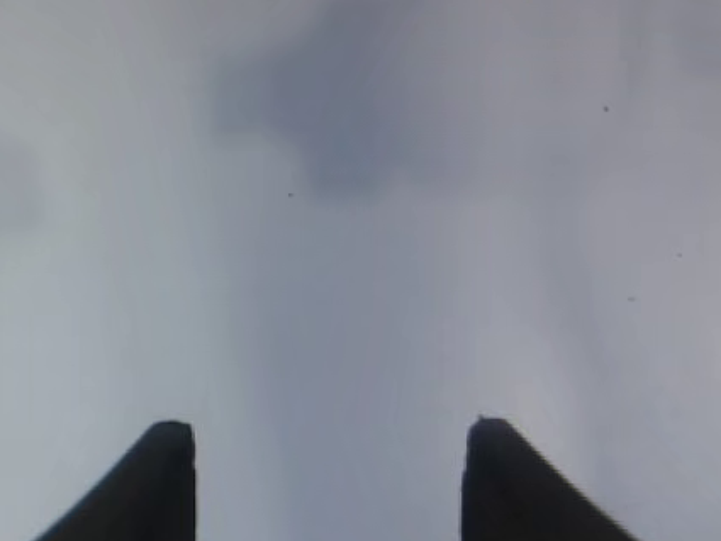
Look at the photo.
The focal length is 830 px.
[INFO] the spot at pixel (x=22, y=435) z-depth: 253 millimeters
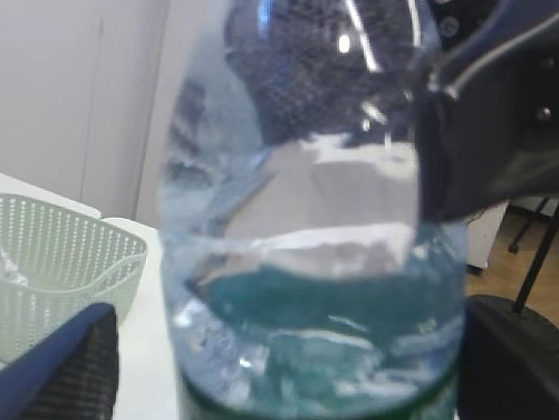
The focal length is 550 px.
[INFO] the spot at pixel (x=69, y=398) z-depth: 96 millimeters
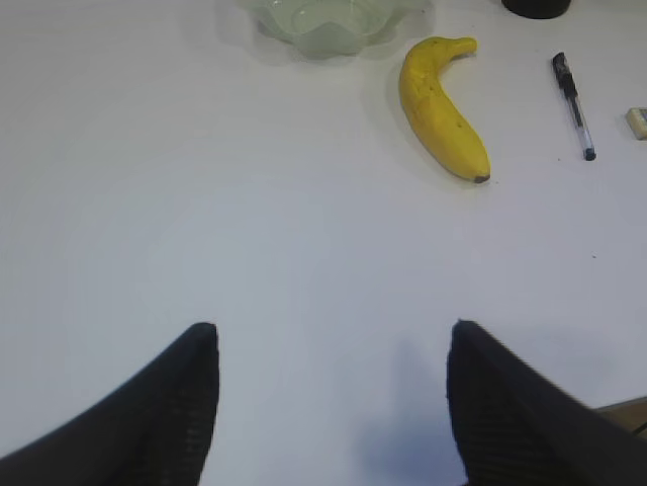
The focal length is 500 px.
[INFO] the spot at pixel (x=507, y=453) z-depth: 85 millimeters
